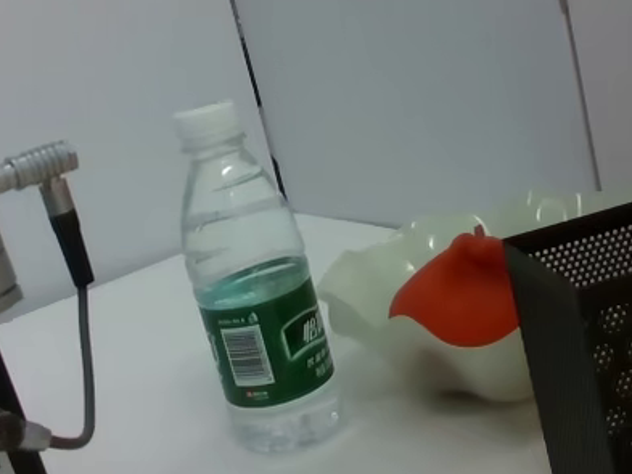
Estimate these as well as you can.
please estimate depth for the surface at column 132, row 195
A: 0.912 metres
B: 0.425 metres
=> A
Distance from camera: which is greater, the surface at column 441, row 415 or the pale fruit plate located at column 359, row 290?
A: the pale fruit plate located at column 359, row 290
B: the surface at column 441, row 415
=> A
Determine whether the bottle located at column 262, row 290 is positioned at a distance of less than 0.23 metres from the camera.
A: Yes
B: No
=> B
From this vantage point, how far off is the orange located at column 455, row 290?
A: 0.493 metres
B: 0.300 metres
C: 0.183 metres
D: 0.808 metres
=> A
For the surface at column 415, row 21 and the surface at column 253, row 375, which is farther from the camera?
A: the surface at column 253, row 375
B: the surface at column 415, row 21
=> B
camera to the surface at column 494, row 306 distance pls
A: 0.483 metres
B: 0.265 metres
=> A
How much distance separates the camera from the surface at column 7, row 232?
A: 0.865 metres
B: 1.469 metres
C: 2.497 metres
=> A
